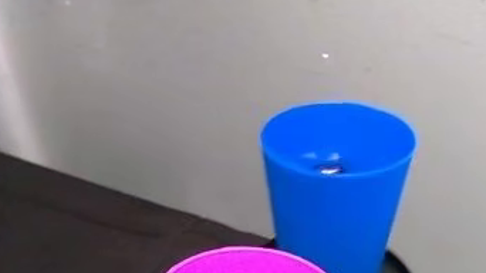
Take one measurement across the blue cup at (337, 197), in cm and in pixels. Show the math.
True span ~ 5.2 cm
Edges: (268, 178), (393, 213)
Span in the image = sqrt((393 - 268)**2 + (213 - 178)**2) = 130 px
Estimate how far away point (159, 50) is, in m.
0.791
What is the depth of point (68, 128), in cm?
98.0
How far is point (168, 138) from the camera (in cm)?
86.5
